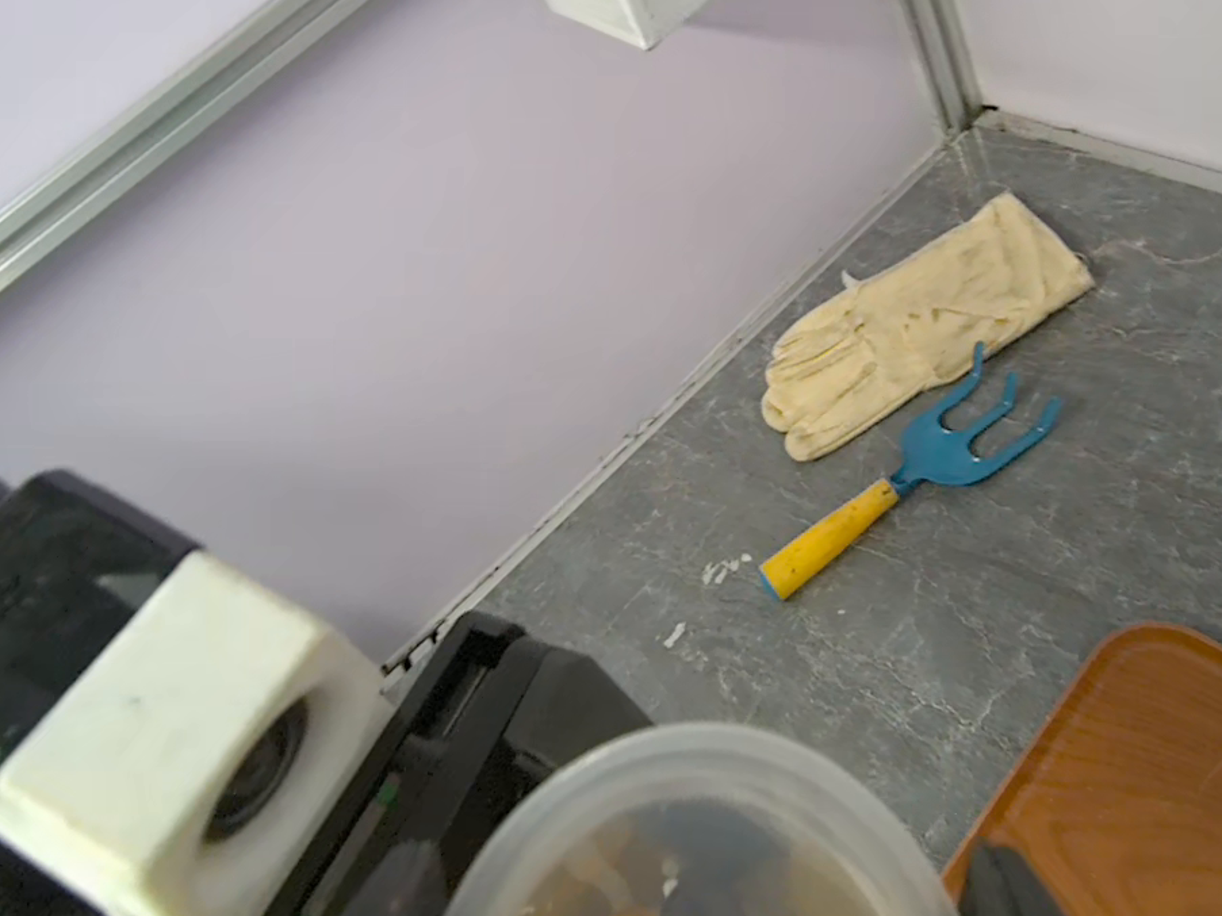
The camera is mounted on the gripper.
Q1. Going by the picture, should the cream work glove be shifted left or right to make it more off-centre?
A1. Right.

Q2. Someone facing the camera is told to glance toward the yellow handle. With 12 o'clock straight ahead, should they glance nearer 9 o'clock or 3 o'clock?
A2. 9 o'clock.

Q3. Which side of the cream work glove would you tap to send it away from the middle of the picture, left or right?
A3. Left.

